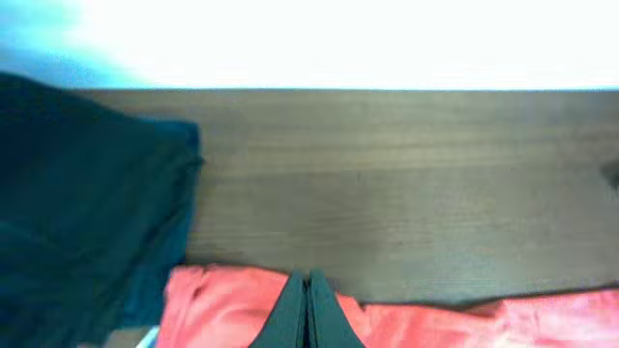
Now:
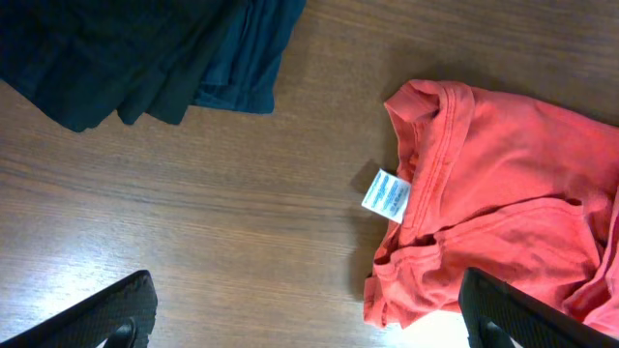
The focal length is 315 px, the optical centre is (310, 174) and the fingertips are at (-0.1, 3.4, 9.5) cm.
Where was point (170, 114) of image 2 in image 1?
[97, 339]
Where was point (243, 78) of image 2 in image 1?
[149, 302]
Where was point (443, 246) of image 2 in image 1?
out of view
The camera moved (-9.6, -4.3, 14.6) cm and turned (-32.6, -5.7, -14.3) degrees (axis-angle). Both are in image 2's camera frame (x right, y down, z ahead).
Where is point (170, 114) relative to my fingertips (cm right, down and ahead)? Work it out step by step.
Match in image 1: (97, 339)
Lens distortion: small, but the parallax is too slight for a reliable depth
Estimated depth ≈ 21.4 cm
Right of the camera = (x - centre x) * depth / focal length = (170 - 310) * 21.4 / 315 = -9.5 cm
Down from the camera = (y - centre y) * depth / focal length = (114 - 174) * 21.4 / 315 = -4.1 cm
From the fingertips = (right, down, depth) - fingertips = (-9.5, -4.1, 21.4) - (-0.1, 3.4, 9.5) = (-9.4, -7.5, 11.9) cm
Would closing now pinch that exact spot? no
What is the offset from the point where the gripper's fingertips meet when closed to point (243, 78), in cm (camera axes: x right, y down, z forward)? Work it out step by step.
Match in image 1: (149, 302)
Lens distortion: small
Without the rotation = (149, 302) rotated by (32.6, 5.7, 14.3) degrees = (188, 79)
Disparity in x = 188 - 243 = -55 px
Pixels from centre = 188 - 310 = -122 px
Depth = (focal length * move right - pixels from centre * move ahead) / disparity = (315 * (-9.6) - (-122) * 14.6) / (-55) = (-3024 - (-1781.2)) / (-55) = -1242.8 / (-55) = 22.6 cm
Right of the camera = (x - centre x) * depth / focal length = (243 - 310) * 22.6 / 315 = -4.8 cm
Down from the camera = (y - centre y) * depth / focal length = (78 - 174) * 22.6 / 315 = -6.9 cm
From the fingertips = (right, down, depth) - fingertips = (-4.8, -6.9, 22.6) - (-0.1, 3.4, 9.5) = (-4.7, -10.3, 13.1) cm
Would closing now pinch that exact spot? no
